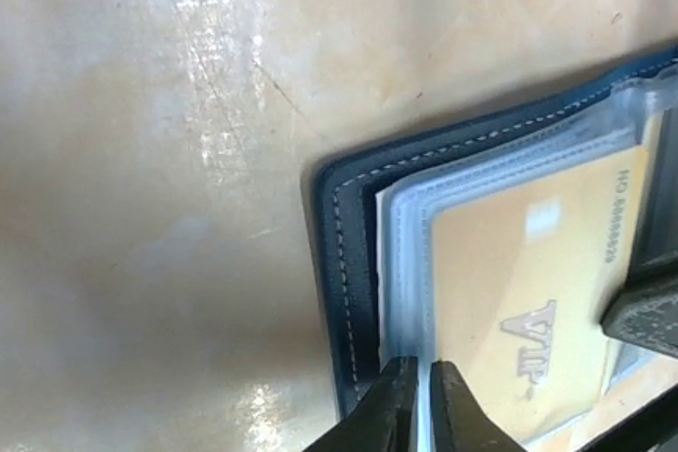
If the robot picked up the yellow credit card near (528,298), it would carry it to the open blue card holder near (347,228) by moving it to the left in the frame.
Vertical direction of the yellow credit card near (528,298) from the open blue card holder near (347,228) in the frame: down
